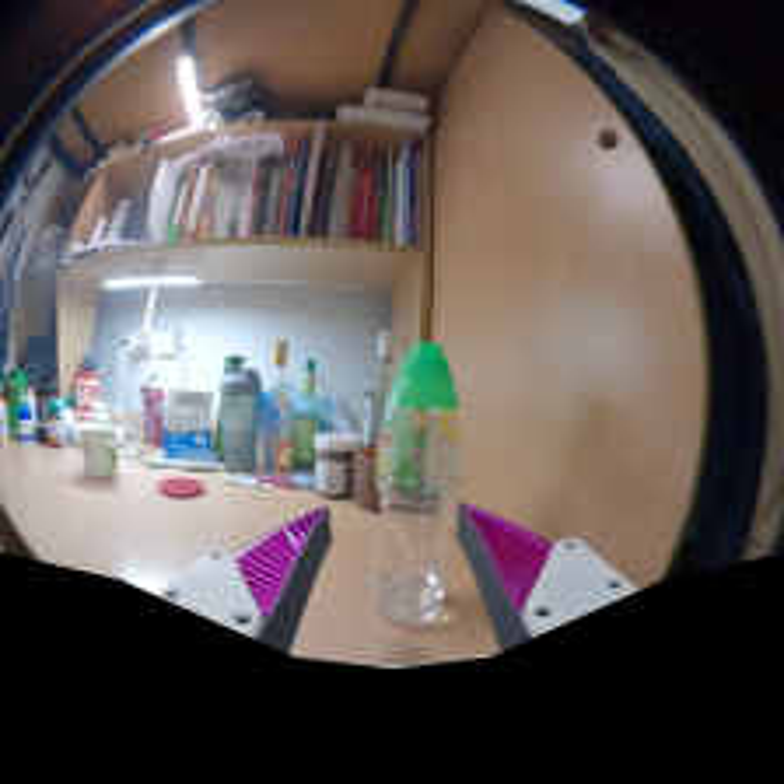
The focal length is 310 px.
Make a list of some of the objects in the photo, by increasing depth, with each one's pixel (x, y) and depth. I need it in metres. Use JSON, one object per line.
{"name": "clear plastic bottle", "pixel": [418, 435], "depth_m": 0.203}
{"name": "red round coaster", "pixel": [173, 488], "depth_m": 0.394}
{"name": "book", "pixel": [201, 187], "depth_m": 0.455}
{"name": "brown cup", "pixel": [365, 488], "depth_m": 0.468}
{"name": "brown glass jar", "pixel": [334, 453], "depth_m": 0.508}
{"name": "book", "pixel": [337, 225], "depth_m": 0.528}
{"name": "clear plastic bottle", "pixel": [274, 428], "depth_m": 0.557}
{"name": "clear plastic bottle", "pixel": [376, 390], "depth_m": 0.605}

